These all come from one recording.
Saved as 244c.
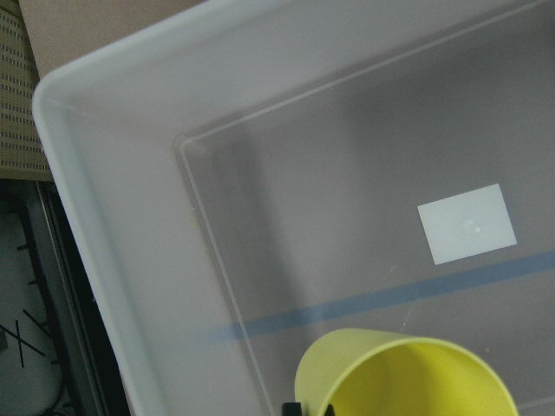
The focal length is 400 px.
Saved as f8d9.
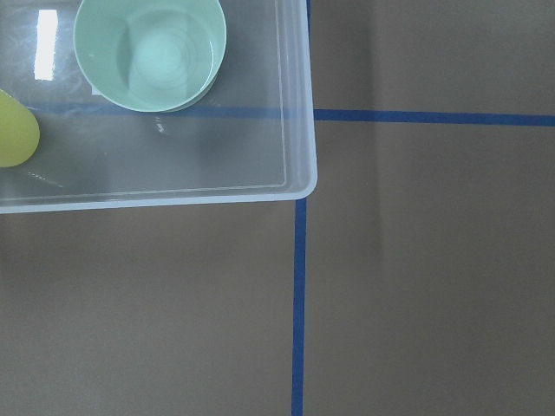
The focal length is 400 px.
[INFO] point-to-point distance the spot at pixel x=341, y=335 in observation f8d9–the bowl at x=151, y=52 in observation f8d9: 30cm.
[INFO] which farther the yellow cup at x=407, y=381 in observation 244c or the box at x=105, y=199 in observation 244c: The yellow cup.
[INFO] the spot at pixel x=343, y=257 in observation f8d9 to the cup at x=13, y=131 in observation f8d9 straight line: 29cm.
